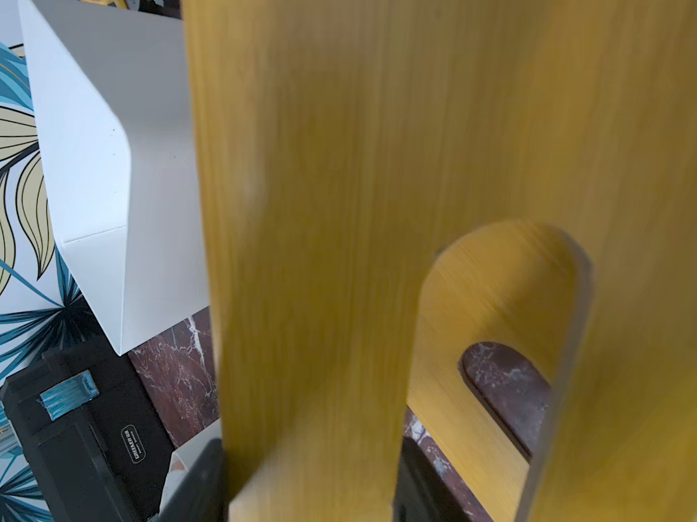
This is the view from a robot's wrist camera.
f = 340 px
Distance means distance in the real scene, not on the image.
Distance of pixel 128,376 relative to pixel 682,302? I get 73.7 cm.
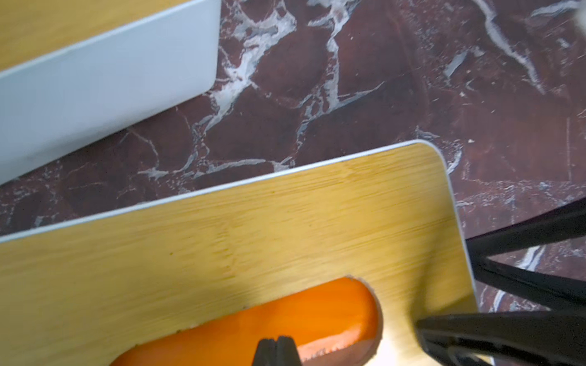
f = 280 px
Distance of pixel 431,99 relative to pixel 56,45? I get 26.2 cm.
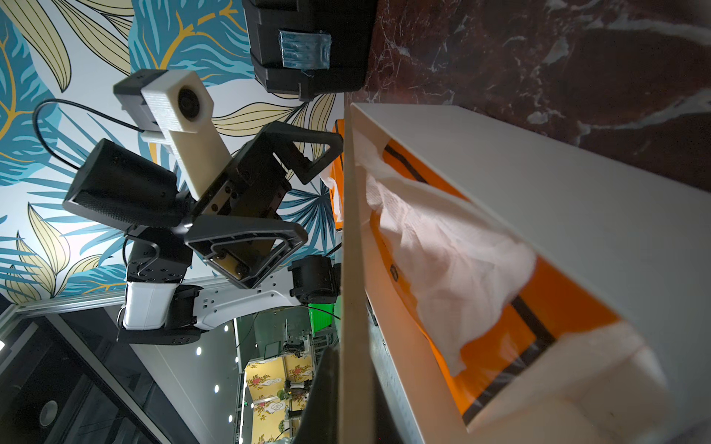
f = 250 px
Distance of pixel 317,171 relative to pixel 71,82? I get 60.6 cm.
